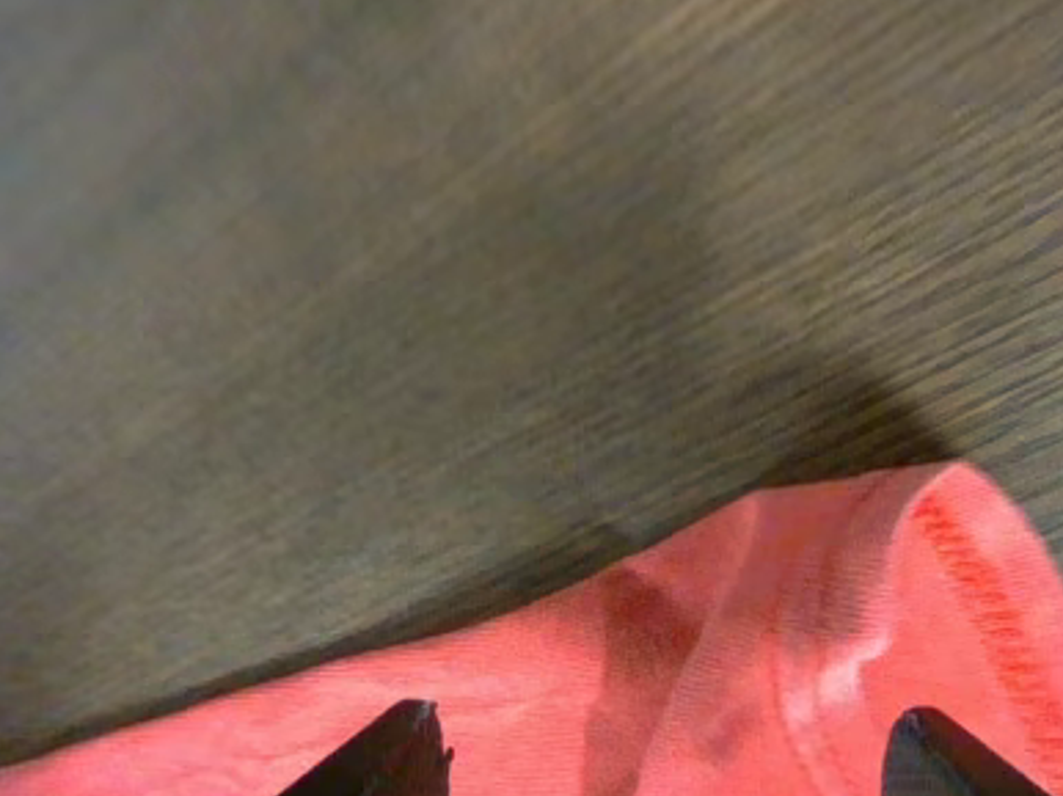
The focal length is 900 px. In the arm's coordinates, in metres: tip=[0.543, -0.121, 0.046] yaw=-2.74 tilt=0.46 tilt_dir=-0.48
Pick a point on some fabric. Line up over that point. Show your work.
Fabric: at (692, 723)
Going straight down, the gripper lands at: (724, 664)
Offset right in the picture ≈ -0.005 m
Offset up in the picture ≈ -0.009 m
Picture right, in the arm's axes = (cos(yaw), sin(yaw)) = (cos(-2.74), sin(-2.74)) = (-0.920, -0.391)
Picture up, in the arm's axes = (-sin(yaw), cos(yaw)) = (0.391, -0.920)
Move = offset right · picture right + offset up · picture up = -0.005 · (-0.920, -0.391) + (-0.009) · (0.391, -0.920) = (0.001, 0.010) m
New position = tip + move = (0.543, -0.121) + (0.001, 0.010) = (0.544, -0.111) m
Length of the move = √(0.001² + 0.010²) = 0.010 m
Already lined up (within 0.02 m)? 0.010 < 0.02, so yes
